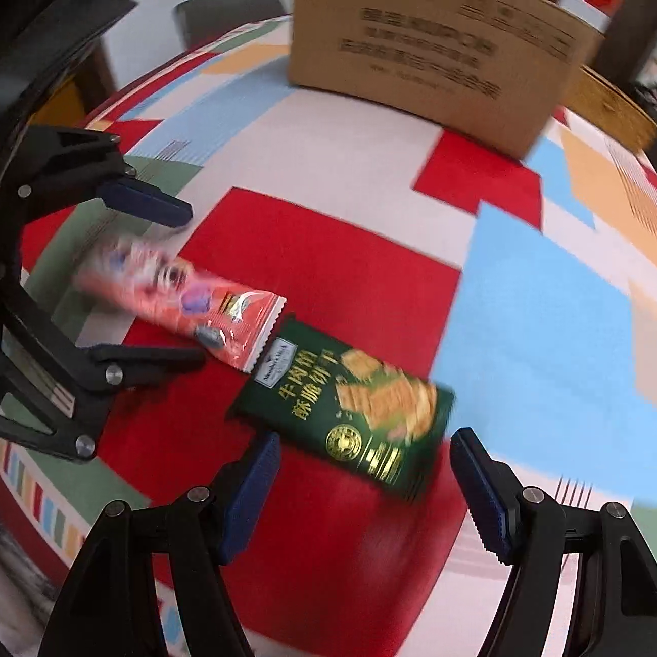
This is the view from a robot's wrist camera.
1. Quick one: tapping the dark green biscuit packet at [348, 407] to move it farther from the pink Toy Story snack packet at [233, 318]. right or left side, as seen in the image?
left
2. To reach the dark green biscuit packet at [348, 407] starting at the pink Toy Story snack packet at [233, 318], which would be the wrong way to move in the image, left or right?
left
